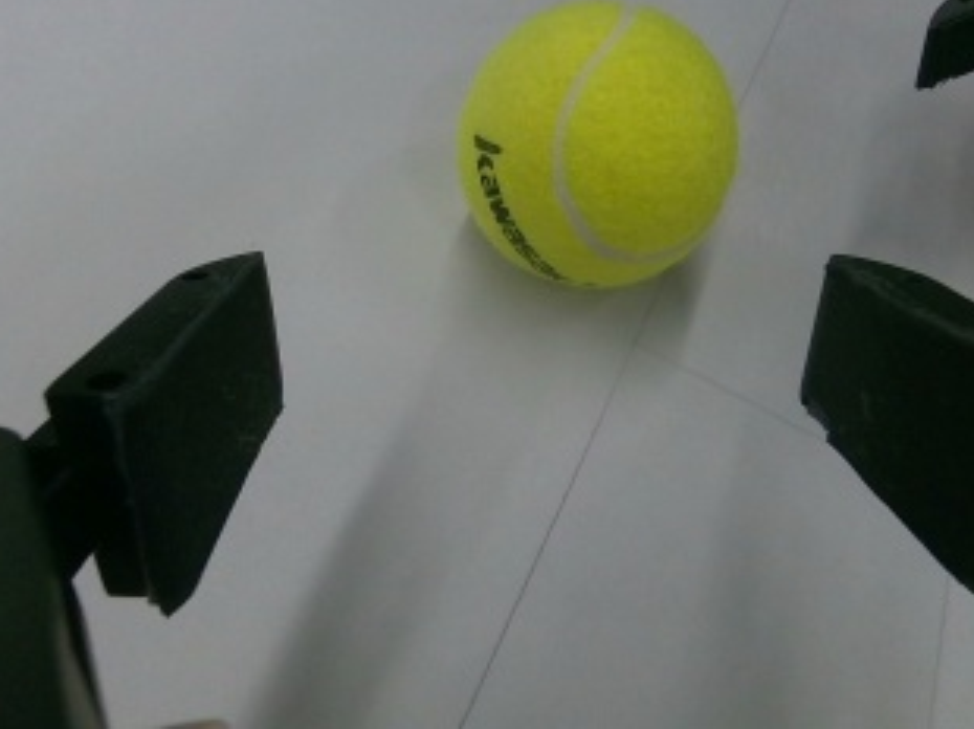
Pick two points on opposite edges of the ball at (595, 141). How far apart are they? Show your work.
True span ≈ 6.1 cm
Edges: (467, 105), (730, 180)
Apparent span = √((730 − 467)² + (180 − 105)²) = 273 px
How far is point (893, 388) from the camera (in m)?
0.083
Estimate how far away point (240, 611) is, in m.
0.136
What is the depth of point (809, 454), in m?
0.175
